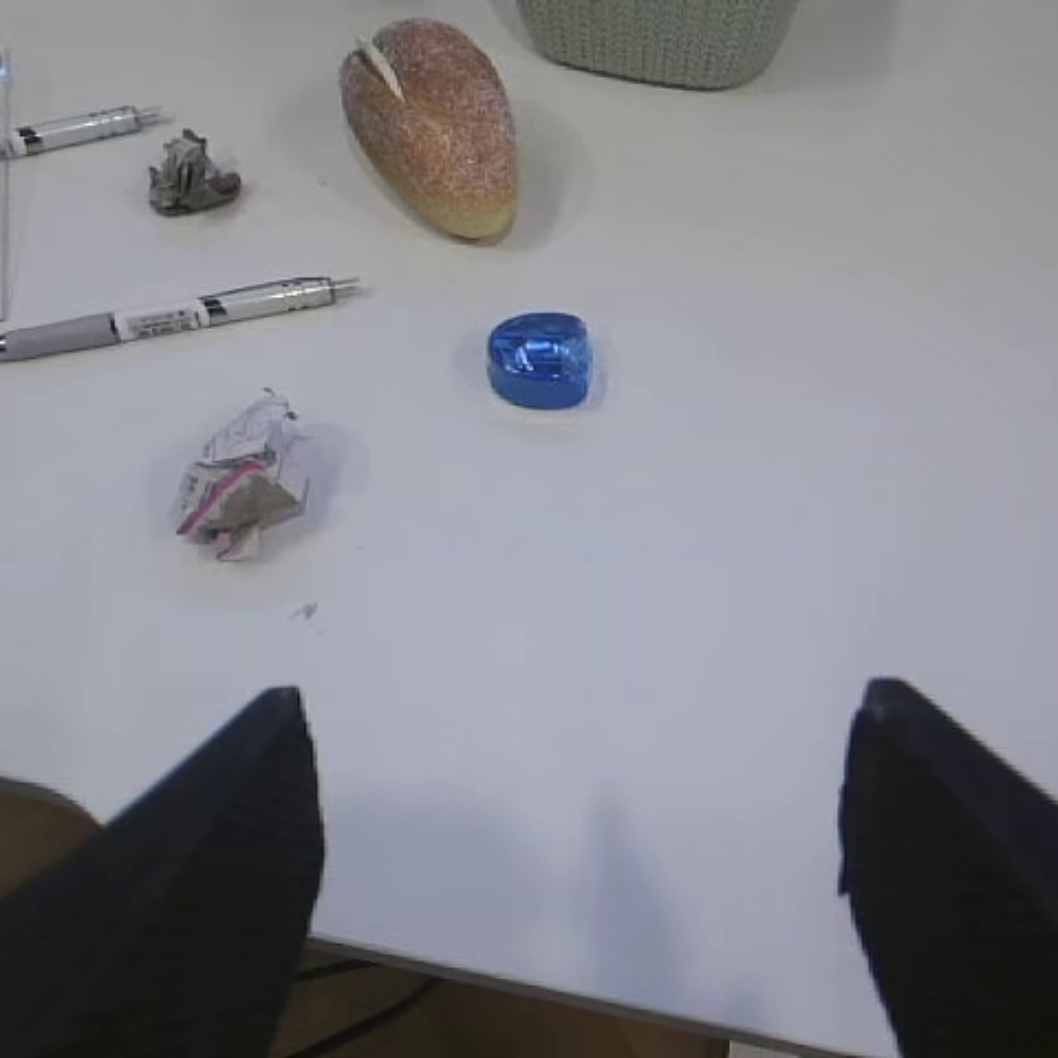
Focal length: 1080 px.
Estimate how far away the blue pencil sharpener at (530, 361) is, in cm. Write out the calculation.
Actual size: about 3.9 cm
Edge pixels: (488, 361), (591, 361)
Size in the image = 591 - 488 = 103 px
Distance = focal length * actual size / size in the image = 1080 * 3.9 / 103 = 40.9 cm
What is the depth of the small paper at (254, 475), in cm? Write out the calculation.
Actual size: about 4.9 cm
Edge pixels: (189, 538), (296, 436)
Size in the image = sqrt((296 - 189)^2 + (538 - 436)^2) = 148 px
Distance = focal length * actual size / size in the image = 1080 * 4.9 / 148 = 35.8 cm
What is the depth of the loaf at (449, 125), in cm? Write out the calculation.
Actual size: about 6.1 cm
Edge pixels: (380, 171), (503, 90)
Size in the image = sqrt((503 - 380)^2 + (171 - 90)^2) = 147 px
Distance = focal length * actual size / size in the image = 1080 * 6.1 / 147 = 44.8 cm
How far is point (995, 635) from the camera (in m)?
0.367
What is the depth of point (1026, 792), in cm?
9.2
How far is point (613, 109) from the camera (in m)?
0.522
